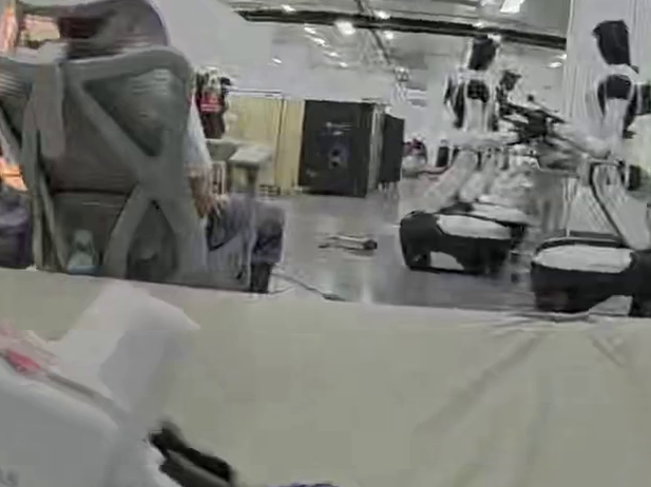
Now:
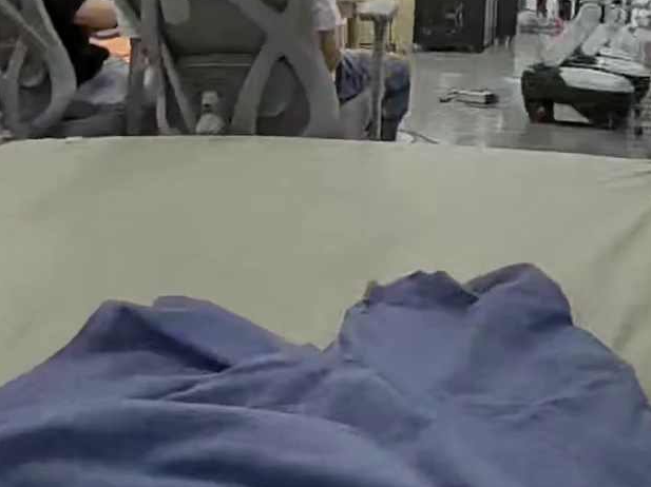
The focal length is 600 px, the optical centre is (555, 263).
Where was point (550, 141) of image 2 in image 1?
[423, 289]
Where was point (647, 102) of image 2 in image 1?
[523, 248]
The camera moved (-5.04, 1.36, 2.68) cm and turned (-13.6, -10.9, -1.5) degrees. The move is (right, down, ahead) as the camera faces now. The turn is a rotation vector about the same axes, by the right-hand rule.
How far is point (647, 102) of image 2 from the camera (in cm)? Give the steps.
Same point in image 1: (523, 248)
Lens distortion: small
Corrected for the turn = (523, 248) rotated by (13.6, 10.9, 1.5) degrees = (641, 101)
Shift in x = 641 - 647 = -6 px, too small to triangulate
Depth ≈ 406.6 cm
